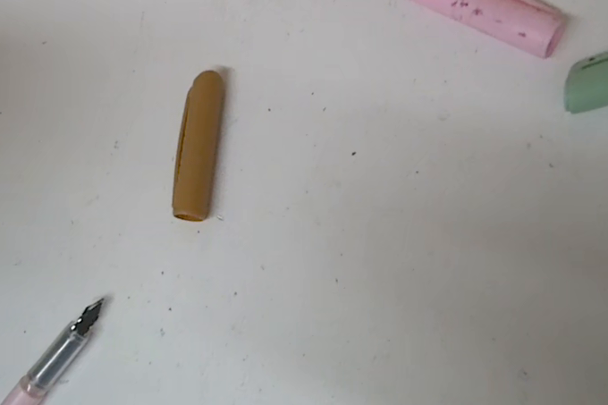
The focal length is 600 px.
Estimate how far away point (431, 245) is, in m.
0.21
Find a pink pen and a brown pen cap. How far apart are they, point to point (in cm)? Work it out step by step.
Pink pen: at (29, 391), depth ~ 24.3 cm
Brown pen cap: at (202, 115), depth ~ 24.5 cm
Difference across the image ~ 12.6 cm
Depth difference = 24.5 - 24.3 = 0.2 cm
Distance = sqrt(difference across the image**2 + depth difference**2) = sqrt(12.6**2 + 0.2**2) = 12.6 cm
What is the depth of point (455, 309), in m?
0.20
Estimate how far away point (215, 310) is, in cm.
23.1
